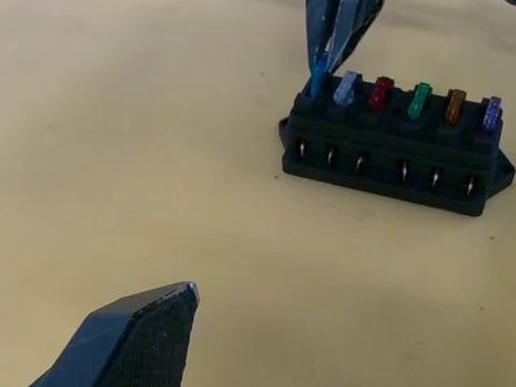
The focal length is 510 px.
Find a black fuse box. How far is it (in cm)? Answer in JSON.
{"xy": [430, 162], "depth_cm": 21.6}
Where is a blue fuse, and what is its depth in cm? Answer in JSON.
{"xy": [344, 94], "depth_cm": 21.6}
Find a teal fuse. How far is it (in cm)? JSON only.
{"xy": [424, 89], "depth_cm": 21.2}
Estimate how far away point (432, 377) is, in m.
0.17
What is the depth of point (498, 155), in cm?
23.4
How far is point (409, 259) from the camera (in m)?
0.21
